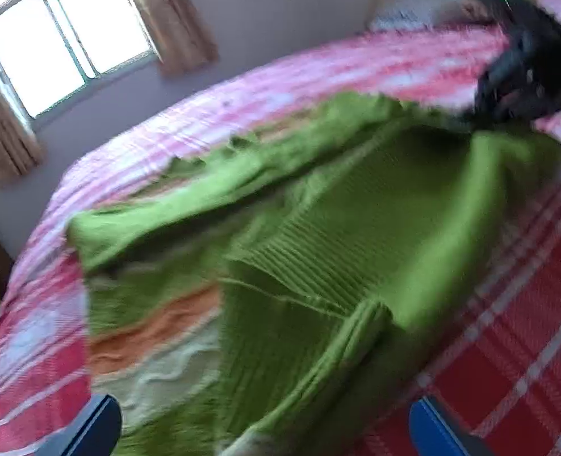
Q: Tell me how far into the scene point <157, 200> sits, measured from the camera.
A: 39.1 centimetres or so.
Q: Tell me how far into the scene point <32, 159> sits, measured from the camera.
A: 179.9 centimetres or so.
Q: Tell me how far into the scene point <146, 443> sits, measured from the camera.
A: 13.4 centimetres or so.
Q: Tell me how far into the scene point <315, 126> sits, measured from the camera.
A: 43.4 centimetres or so.
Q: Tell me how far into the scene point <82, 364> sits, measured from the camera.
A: 19.9 centimetres or so.
